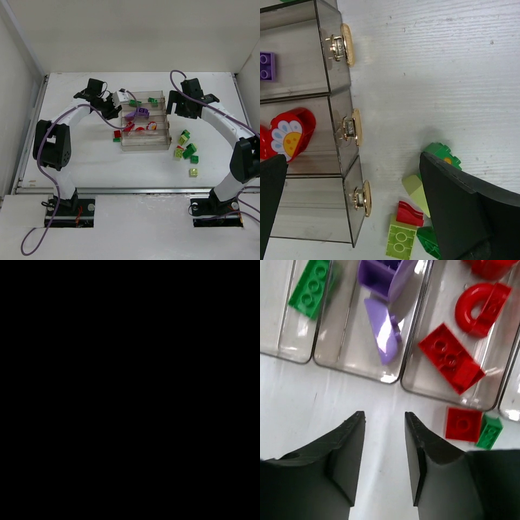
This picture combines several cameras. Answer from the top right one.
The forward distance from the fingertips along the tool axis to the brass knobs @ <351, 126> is 7 cm.
